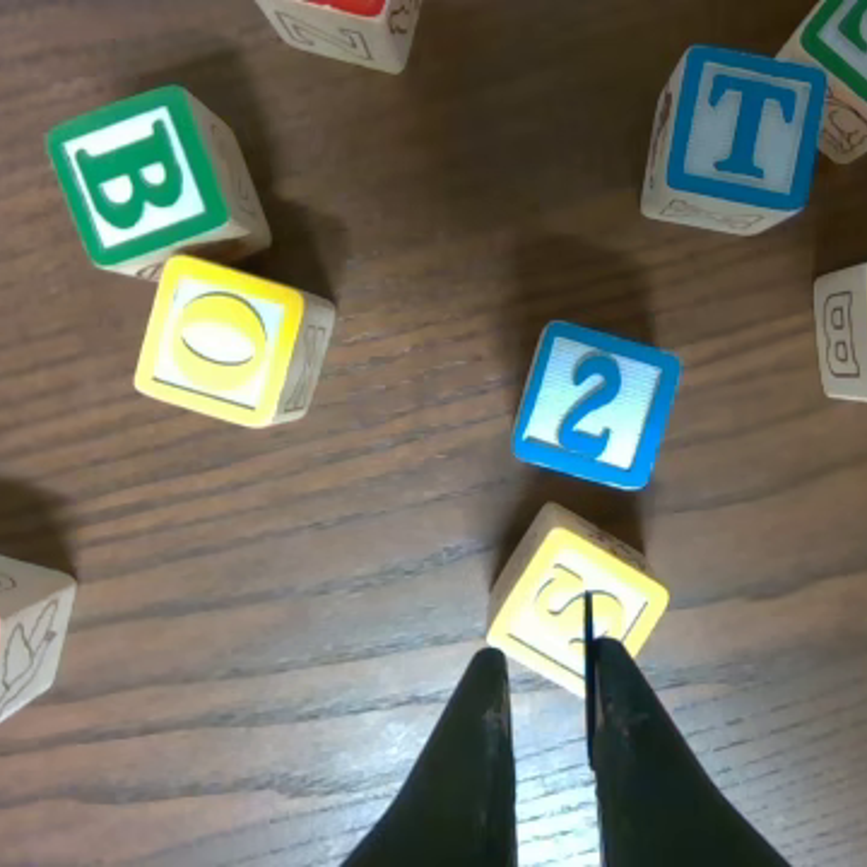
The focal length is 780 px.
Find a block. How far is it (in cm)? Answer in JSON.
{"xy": [157, 184], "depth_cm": 15.7}
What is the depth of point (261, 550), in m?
0.194
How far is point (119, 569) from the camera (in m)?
0.194
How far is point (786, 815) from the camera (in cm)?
20.4
